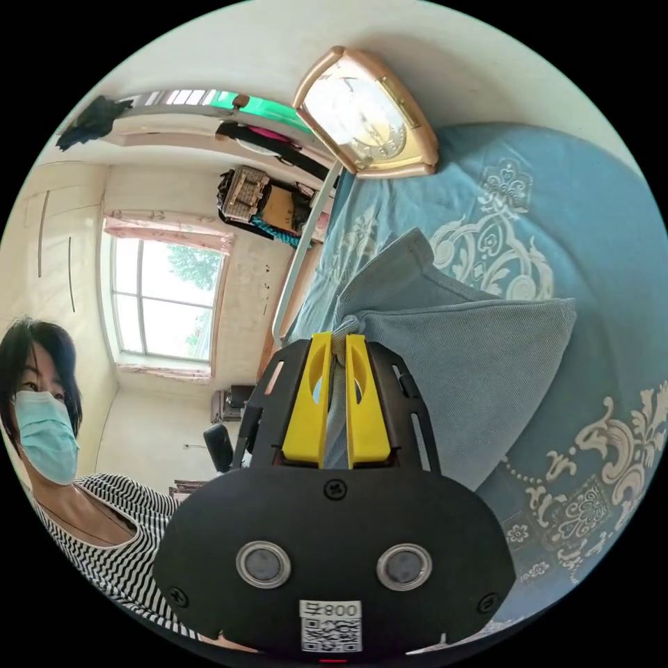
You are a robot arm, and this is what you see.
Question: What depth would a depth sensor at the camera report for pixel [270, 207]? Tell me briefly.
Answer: Close to 2.11 m.

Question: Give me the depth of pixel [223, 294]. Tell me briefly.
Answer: Maybe 3.35 m.

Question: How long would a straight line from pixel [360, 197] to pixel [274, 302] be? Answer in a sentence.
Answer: I get 3.40 m.

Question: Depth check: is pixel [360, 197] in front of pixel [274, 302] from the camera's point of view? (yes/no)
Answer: Yes.

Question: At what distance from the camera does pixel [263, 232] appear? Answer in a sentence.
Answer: The depth is 2.34 m.

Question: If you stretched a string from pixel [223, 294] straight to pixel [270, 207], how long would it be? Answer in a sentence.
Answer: I get 2.00 m.

